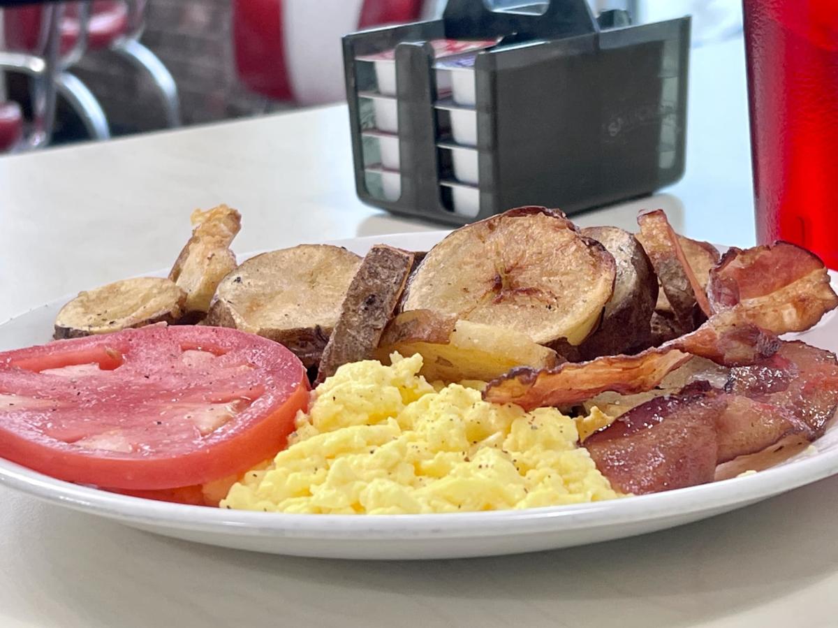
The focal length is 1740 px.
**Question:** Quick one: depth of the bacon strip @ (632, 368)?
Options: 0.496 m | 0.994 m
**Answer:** 0.496 m

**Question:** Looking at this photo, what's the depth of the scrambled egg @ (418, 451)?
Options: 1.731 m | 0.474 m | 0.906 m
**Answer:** 0.474 m

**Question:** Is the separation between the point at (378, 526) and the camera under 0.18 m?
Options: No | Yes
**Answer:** No

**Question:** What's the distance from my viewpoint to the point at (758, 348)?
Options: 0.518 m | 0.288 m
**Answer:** 0.518 m

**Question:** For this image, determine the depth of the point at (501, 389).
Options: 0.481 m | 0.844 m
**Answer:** 0.481 m

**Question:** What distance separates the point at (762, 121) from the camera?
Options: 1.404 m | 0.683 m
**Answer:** 0.683 m

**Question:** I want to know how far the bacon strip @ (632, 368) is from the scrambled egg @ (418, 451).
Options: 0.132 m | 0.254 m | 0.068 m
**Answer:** 0.068 m

